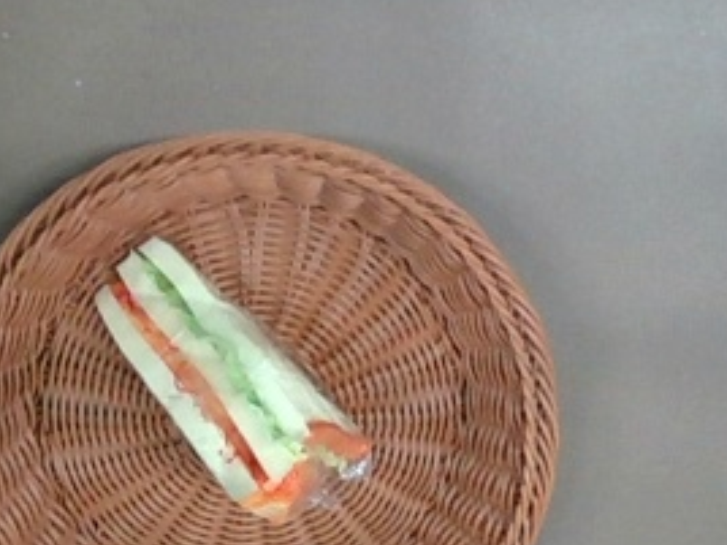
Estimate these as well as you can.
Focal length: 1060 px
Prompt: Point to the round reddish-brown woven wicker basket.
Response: column 470, row 429

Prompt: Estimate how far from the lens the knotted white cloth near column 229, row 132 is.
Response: can't see any knotted white cloth

